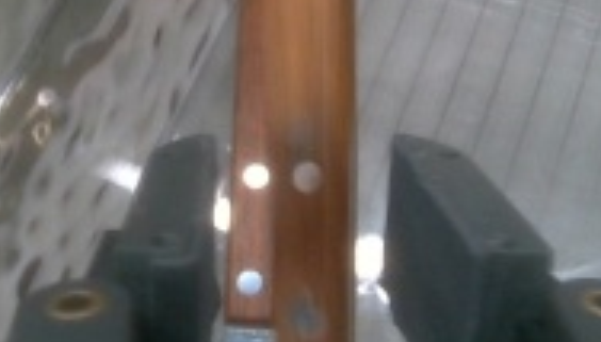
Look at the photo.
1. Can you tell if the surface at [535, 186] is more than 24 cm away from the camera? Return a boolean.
false
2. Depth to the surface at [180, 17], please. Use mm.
Somewhere near 177 mm.
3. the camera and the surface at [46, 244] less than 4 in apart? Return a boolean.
false
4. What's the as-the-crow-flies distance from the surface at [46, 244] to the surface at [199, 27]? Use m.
Straight line: 0.073 m.
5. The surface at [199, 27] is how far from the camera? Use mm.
Looks like 189 mm.
